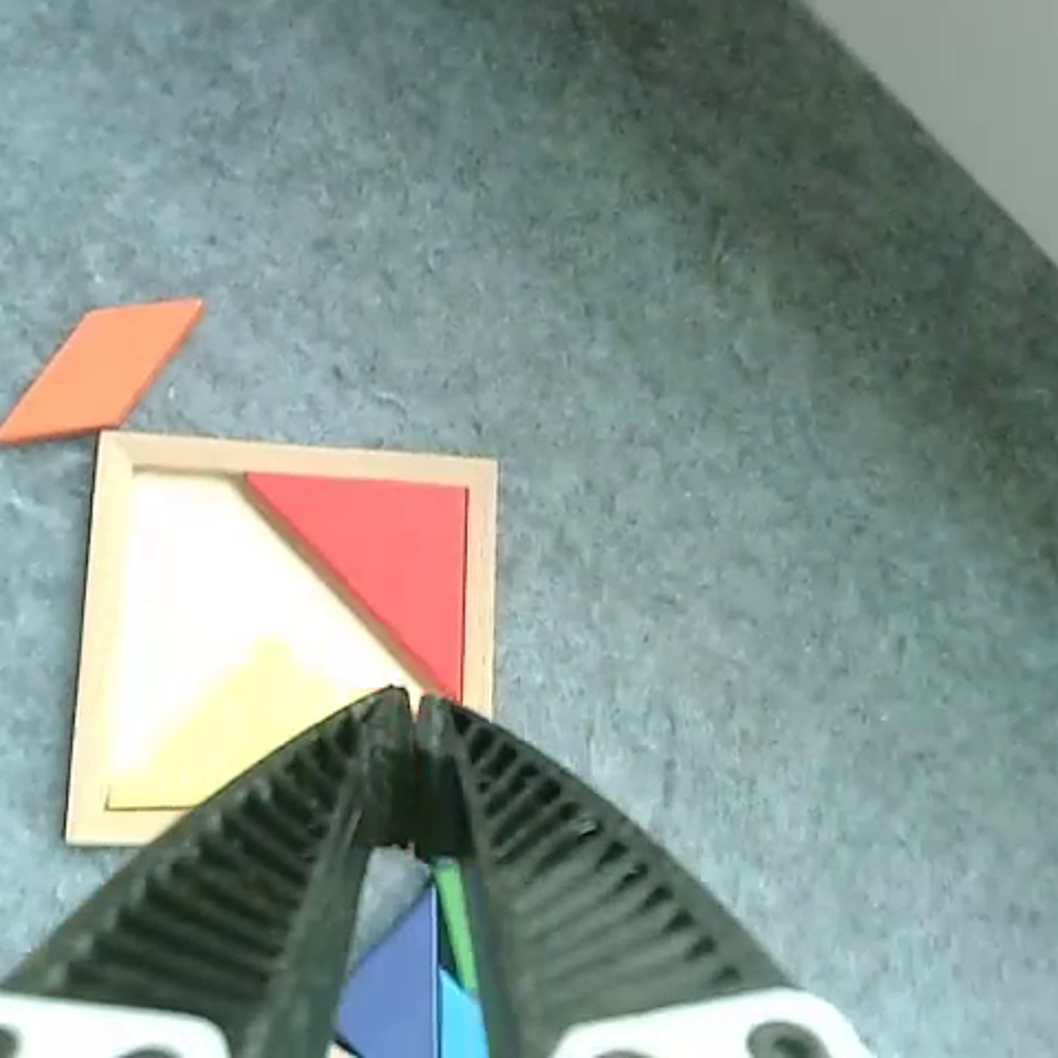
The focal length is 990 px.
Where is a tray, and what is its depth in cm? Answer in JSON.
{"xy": [87, 640], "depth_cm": 28.8}
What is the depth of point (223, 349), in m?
0.32
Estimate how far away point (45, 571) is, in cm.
29.5
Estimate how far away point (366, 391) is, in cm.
32.4
